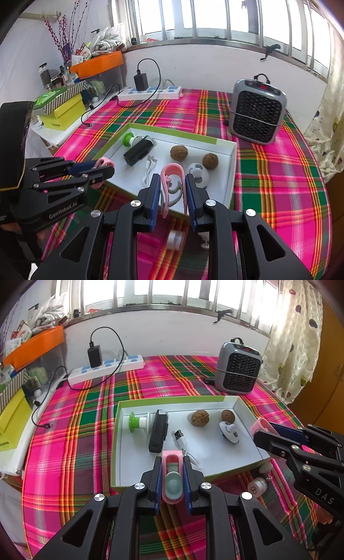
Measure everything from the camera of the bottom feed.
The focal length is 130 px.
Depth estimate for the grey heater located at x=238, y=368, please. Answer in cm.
Approx. 26 cm.
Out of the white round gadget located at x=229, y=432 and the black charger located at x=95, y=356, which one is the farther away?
The black charger.
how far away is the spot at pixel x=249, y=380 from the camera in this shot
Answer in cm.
Approx. 28 cm.
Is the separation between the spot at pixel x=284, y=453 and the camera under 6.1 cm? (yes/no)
No.
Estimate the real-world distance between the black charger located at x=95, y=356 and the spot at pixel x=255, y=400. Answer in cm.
Approx. 49 cm.
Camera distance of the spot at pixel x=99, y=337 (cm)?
Approx. 38 cm.
